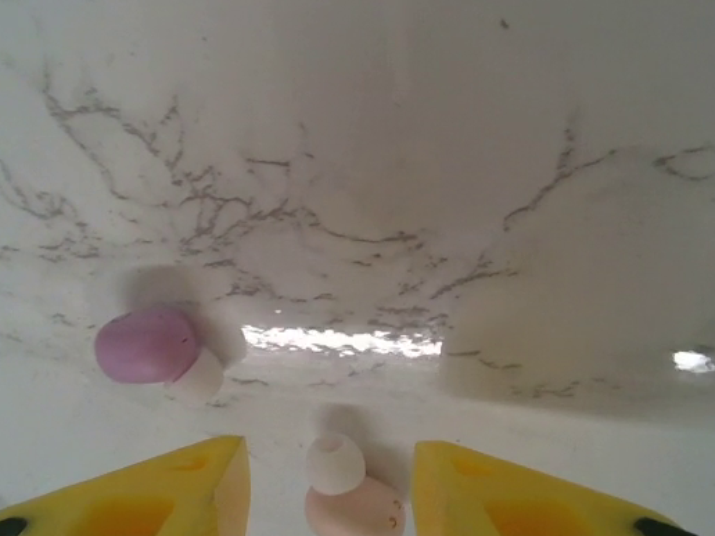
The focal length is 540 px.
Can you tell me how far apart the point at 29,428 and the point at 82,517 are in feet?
0.361

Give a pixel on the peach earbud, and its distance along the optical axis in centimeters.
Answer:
(358, 518), 11.8 centimeters

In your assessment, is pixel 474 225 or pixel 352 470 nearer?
pixel 474 225

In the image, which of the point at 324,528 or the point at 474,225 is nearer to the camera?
the point at 474,225

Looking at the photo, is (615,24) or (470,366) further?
(470,366)

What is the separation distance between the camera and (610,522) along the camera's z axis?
0.213 ft

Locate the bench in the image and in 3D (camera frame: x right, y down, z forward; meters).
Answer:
[481,82], at (0.018, -0.027, 0.078)

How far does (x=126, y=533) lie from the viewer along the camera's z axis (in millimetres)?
71

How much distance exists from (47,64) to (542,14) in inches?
3.40

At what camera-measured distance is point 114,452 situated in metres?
0.146

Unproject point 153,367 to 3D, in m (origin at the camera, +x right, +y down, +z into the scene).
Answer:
(-0.041, 0.020, 0.106)

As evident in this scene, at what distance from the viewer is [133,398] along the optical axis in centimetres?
13.3

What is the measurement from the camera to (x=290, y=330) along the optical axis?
109 millimetres

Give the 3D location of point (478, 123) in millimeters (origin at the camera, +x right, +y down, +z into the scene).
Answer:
(18, -21, 81)

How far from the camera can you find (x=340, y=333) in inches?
4.17

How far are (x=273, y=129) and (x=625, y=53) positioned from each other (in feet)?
0.174

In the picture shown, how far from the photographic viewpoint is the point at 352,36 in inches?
3.13

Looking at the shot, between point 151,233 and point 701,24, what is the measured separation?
9.6cm

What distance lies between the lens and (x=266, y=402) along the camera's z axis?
12.0 cm
